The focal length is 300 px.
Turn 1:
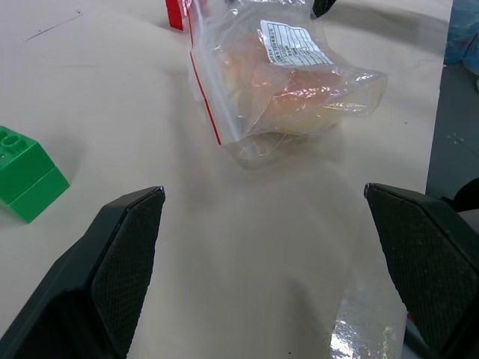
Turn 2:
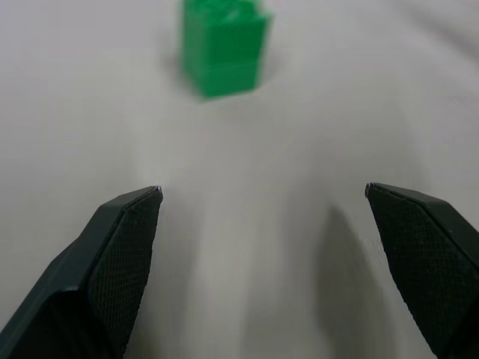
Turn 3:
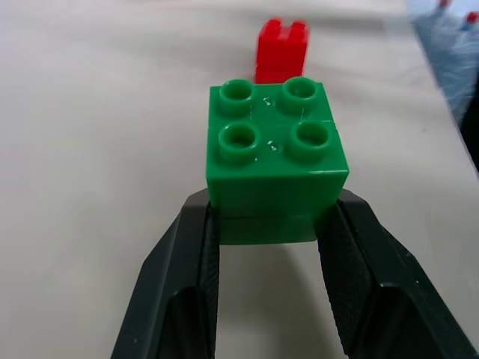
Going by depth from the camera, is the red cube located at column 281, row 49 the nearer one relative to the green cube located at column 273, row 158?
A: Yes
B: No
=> B
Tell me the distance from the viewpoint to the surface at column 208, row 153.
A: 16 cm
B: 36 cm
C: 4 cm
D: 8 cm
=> D
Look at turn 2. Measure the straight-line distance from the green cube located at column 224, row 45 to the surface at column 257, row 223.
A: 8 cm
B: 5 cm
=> A
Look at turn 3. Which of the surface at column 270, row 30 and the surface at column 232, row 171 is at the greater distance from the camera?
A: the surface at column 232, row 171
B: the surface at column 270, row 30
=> B
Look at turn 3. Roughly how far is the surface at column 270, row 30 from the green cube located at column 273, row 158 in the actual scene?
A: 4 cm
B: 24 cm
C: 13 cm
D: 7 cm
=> C
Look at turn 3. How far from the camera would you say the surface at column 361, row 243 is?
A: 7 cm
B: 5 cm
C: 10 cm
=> A
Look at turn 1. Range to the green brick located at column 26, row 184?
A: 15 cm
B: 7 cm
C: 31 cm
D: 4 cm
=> A
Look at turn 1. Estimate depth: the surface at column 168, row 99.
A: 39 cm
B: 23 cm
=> B
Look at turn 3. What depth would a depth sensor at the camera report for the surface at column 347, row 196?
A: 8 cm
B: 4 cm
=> A
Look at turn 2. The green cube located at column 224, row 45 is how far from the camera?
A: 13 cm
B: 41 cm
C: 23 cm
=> A
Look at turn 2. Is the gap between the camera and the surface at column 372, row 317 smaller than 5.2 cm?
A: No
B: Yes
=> A
